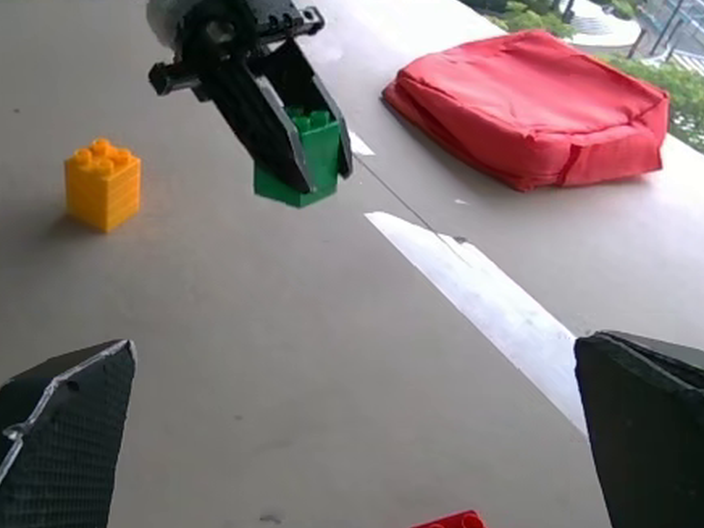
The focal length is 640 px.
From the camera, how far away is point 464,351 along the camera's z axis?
0.362m

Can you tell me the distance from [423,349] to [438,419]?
0.155 ft

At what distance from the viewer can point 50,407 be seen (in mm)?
70

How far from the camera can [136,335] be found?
0.313 metres

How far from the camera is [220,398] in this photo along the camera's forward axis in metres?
0.296

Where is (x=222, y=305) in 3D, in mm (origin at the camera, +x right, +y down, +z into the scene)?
(-71, 23, 343)

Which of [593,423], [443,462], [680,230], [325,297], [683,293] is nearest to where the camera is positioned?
[593,423]

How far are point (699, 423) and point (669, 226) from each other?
50.9 cm

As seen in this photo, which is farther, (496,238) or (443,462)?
(496,238)

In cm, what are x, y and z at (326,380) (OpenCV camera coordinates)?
(-1.3, 5.9, 32.1)

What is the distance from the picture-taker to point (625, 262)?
18.62 inches

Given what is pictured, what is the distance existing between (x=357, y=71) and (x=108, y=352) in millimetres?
578

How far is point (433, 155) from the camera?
53.4 centimetres

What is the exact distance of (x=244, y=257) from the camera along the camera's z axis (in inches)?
14.89

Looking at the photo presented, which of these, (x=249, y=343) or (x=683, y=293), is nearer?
(x=249, y=343)

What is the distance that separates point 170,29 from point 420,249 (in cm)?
21.1

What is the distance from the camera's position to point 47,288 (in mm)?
323

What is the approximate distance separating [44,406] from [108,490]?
0.074 ft

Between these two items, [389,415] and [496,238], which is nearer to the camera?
[389,415]

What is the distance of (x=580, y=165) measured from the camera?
0.536 m

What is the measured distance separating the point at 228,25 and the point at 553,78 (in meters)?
0.430

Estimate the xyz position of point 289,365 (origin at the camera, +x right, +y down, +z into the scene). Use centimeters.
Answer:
(-3.2, 5.2, 32.1)

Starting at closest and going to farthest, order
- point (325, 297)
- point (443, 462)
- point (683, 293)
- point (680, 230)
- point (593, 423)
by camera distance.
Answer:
point (593, 423) → point (443, 462) → point (325, 297) → point (683, 293) → point (680, 230)
